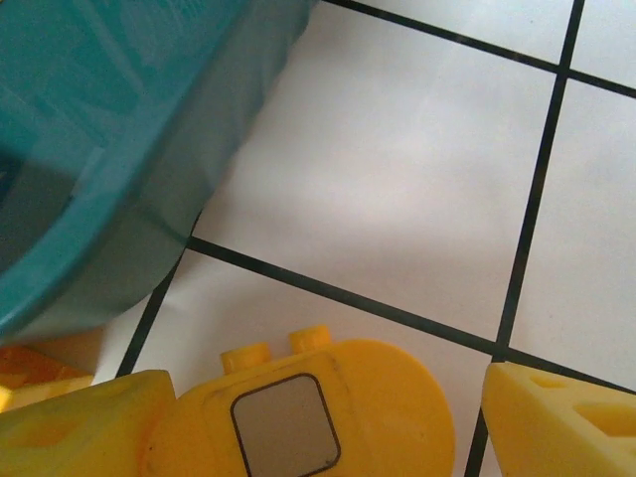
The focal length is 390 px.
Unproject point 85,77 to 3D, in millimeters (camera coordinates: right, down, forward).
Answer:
(-76, -54, 127)

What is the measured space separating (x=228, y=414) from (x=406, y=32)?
0.133 m

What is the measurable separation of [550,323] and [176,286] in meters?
0.111

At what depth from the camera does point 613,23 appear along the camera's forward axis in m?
0.141

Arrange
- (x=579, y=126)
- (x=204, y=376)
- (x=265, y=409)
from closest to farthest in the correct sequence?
(x=265, y=409), (x=204, y=376), (x=579, y=126)

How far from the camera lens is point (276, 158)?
12.5 cm

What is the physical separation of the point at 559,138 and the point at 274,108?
96mm

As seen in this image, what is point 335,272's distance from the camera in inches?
4.63

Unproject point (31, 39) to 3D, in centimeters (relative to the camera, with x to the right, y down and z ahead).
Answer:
(-9.5, -6.8, 12.9)

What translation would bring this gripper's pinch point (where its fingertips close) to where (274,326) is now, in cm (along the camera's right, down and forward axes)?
(-1.4, -1.0, 2.1)

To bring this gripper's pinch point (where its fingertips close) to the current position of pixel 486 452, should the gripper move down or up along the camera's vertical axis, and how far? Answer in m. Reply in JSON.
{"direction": "down", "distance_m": 0.024}

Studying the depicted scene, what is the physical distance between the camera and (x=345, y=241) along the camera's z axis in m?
0.120

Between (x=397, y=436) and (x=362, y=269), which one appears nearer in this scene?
(x=397, y=436)

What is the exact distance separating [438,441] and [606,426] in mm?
30

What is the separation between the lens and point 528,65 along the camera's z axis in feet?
0.447

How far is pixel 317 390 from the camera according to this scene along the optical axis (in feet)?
0.261

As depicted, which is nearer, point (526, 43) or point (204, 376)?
point (204, 376)

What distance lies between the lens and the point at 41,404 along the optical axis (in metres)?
0.072

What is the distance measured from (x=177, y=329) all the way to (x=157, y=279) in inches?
0.67

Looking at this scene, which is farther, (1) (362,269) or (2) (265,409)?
(1) (362,269)

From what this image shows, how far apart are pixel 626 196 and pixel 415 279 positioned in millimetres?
76

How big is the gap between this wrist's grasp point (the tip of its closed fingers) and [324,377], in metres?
0.014

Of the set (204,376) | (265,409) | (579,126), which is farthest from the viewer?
(579,126)

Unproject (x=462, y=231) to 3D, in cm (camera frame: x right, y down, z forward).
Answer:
(4.5, -0.4, 12.2)

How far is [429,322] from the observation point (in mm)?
115

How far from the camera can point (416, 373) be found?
0.083 meters

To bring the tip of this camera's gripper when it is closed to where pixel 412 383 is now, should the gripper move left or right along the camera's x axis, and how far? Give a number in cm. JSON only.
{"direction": "right", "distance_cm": 1.8}
